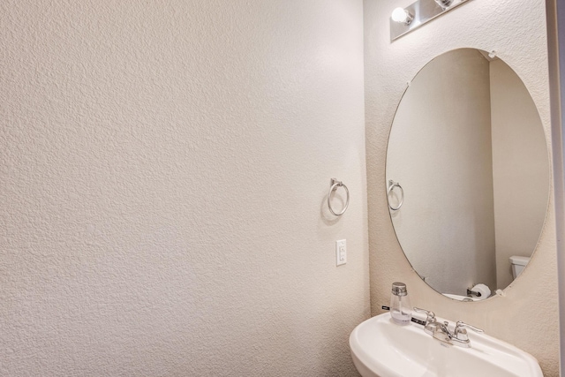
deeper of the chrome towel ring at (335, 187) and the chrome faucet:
chrome towel ring
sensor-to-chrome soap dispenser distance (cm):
126.5
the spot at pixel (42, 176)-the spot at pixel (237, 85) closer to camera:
spot at pixel (42, 176)
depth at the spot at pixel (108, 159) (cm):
89.3
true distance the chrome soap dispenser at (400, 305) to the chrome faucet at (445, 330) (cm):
18.3
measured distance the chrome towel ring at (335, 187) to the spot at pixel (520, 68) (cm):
74.9
